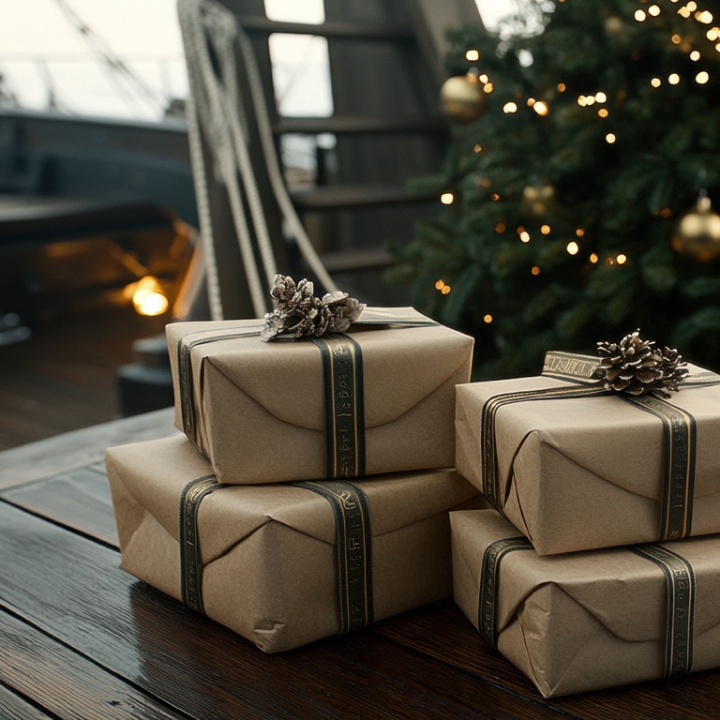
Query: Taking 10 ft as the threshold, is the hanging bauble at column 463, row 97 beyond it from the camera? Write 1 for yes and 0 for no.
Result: 0
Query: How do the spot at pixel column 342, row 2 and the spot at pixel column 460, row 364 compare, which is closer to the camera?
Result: spot at pixel column 460, row 364
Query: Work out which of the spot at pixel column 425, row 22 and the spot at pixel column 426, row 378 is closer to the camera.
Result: spot at pixel column 426, row 378
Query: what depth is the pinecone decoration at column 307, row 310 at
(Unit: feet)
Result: 2.8
